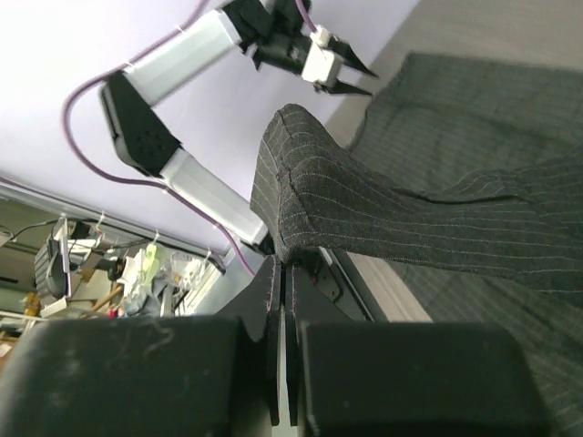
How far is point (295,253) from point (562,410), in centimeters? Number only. 36.5
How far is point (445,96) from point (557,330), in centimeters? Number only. 38.9
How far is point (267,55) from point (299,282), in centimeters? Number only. 53.8
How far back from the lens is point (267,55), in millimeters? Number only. 566
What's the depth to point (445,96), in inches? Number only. 23.1
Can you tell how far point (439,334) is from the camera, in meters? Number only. 0.034
